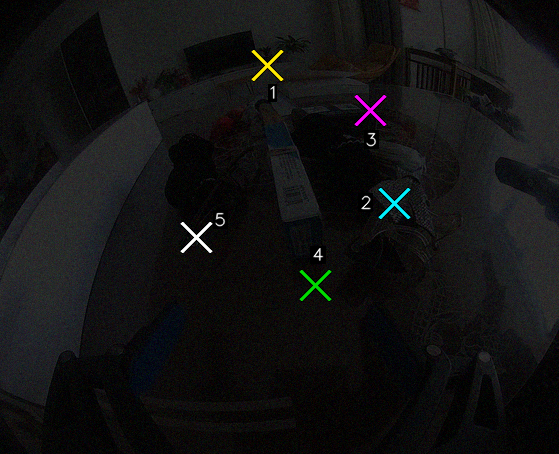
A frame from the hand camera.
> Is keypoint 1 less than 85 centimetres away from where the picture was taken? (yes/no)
No.
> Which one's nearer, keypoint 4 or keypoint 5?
Keypoint 4.
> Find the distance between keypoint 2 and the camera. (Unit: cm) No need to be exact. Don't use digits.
Nine centimetres.
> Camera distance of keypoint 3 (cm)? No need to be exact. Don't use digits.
Thirty-two centimetres.
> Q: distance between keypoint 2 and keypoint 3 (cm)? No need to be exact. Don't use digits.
Thirty-four centimetres.
